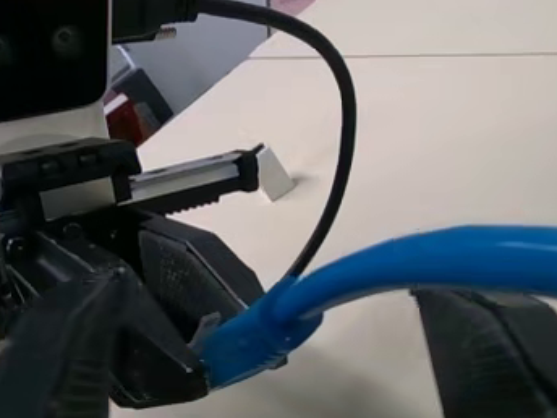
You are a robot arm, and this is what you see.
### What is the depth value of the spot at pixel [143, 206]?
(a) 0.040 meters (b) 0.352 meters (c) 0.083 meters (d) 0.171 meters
d

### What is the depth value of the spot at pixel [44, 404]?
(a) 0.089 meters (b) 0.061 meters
b

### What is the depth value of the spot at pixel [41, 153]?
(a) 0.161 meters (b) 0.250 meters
a

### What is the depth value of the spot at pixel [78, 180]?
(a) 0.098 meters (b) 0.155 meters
b

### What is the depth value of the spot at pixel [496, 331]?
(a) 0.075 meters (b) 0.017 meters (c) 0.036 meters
a

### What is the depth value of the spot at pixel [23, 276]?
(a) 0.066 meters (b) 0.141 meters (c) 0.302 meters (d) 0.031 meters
b

